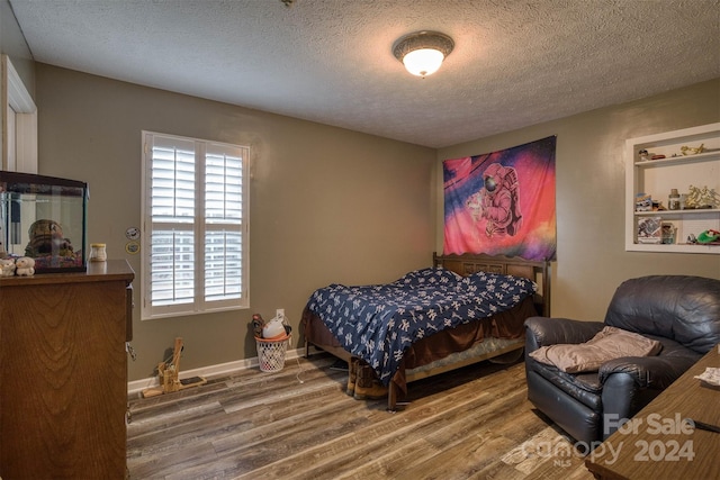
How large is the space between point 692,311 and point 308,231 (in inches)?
125

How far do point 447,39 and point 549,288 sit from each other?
2.77 metres

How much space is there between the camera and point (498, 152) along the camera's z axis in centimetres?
413

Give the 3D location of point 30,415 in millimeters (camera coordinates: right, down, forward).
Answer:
(-1075, 573, 1132)

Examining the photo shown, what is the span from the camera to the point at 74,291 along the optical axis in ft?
3.90

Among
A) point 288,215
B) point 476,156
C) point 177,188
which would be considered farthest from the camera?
point 476,156

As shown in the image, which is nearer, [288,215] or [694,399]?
[694,399]

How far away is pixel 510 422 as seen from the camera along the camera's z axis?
2406 mm

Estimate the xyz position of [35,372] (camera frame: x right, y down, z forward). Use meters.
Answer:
(-1.07, 0.44, 1.14)

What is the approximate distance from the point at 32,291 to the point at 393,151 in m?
3.89

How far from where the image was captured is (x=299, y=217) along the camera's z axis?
372 centimetres

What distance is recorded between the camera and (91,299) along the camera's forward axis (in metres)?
1.21

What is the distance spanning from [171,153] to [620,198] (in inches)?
160

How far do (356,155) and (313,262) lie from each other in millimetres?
1376

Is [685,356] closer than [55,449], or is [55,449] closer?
[55,449]

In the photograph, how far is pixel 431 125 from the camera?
3869 mm

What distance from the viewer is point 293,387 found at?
2.96 meters

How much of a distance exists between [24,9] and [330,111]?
7.24 ft

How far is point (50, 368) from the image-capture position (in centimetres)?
116

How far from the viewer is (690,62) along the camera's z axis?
8.05ft

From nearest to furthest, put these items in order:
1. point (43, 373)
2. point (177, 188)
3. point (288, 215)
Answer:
1. point (43, 373)
2. point (177, 188)
3. point (288, 215)

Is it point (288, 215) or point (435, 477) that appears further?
point (288, 215)

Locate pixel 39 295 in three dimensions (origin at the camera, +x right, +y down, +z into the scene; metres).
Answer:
(-1.06, 0.18, 1.14)
